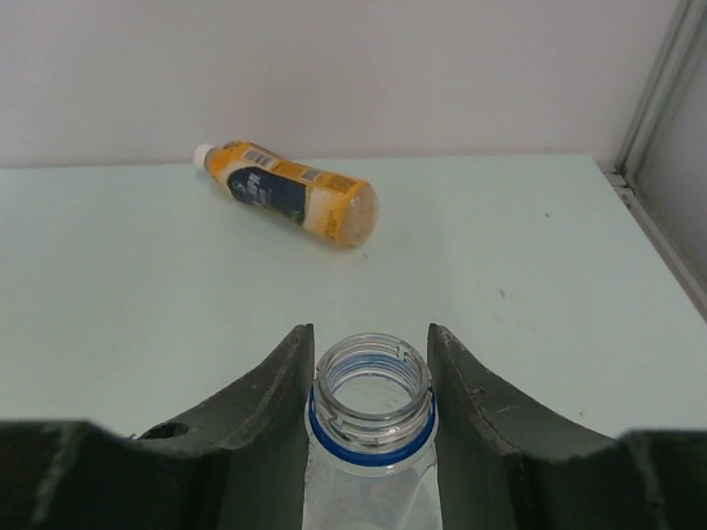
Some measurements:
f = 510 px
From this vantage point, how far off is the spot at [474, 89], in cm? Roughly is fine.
~57 cm

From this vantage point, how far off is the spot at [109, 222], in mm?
~538 mm

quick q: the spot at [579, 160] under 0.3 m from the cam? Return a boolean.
false

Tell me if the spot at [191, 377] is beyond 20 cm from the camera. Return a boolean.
true

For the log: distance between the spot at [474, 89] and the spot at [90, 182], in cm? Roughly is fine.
~45 cm

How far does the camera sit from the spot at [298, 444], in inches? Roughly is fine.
~4 in

